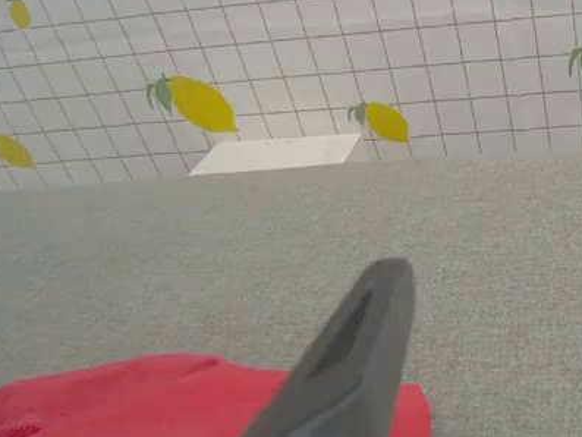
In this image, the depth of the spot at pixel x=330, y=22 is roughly 95.7 centimetres.
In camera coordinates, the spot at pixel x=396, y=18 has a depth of 91.8 centimetres.
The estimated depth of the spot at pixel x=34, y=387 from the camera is 30.3 centimetres.
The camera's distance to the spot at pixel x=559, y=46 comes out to 84.9 centimetres.
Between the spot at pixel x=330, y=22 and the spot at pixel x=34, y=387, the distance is 73.7 centimetres.
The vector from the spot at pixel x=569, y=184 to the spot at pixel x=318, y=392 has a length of 32.2 centimetres.
